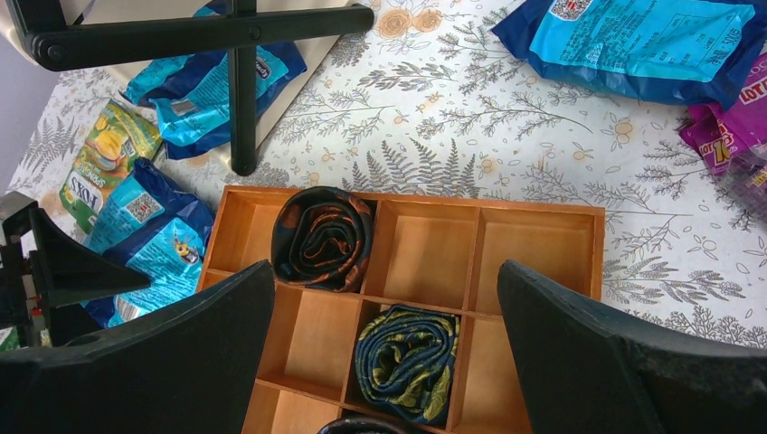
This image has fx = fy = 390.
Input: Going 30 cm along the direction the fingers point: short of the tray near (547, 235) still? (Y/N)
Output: N
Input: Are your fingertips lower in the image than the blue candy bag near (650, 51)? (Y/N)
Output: Y
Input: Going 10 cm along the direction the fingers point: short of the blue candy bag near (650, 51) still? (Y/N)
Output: Y
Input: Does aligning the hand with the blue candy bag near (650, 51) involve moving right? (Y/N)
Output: Y
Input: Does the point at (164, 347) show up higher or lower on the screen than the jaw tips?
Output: lower
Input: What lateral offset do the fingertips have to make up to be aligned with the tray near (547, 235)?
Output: right: 13.4 cm
